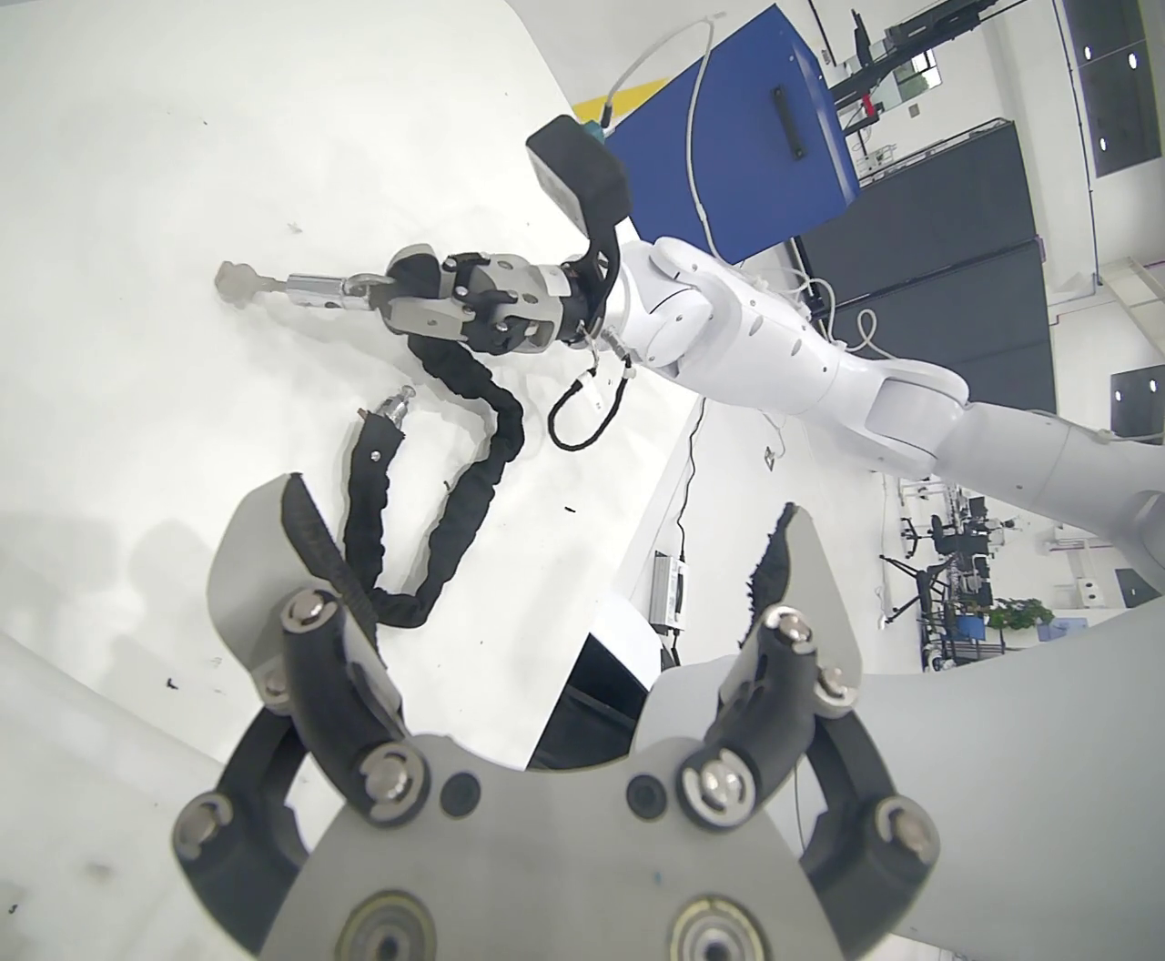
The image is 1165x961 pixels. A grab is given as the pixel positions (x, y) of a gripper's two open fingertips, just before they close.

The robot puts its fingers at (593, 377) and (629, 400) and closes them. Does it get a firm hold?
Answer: Yes

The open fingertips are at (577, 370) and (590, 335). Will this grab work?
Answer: No

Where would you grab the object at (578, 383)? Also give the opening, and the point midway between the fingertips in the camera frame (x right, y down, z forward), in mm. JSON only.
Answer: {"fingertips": [[593, 363], [616, 443]], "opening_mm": 85, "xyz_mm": [49, -87, 447]}

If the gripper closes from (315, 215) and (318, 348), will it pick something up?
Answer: No

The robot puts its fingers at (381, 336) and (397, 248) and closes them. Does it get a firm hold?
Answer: Yes

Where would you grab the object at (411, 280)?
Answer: [[404, 239], [410, 364]]

